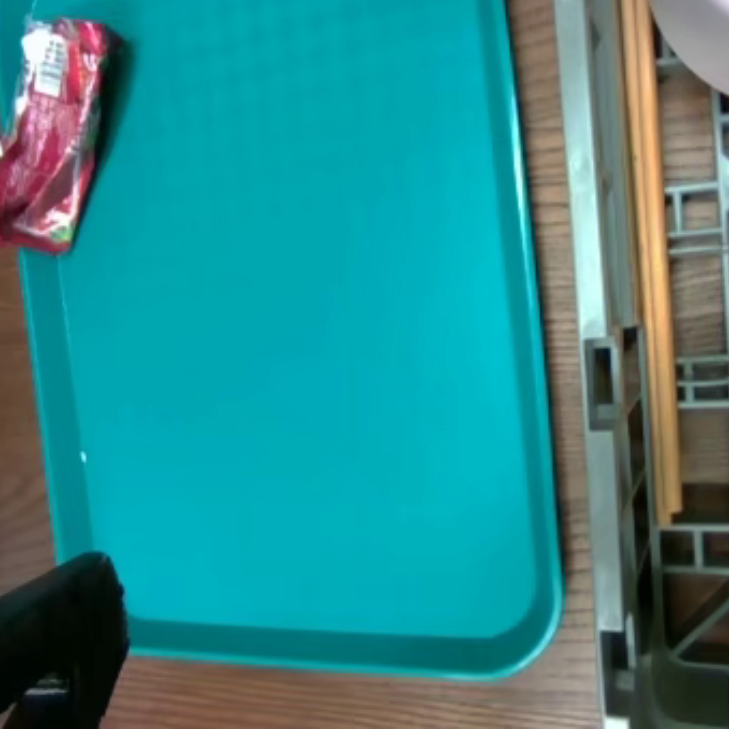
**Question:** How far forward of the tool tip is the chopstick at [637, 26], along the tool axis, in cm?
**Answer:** 22.8 cm

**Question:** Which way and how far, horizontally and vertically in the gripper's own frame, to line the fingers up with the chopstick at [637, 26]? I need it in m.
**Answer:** 0.071 m right / 0.069 m up

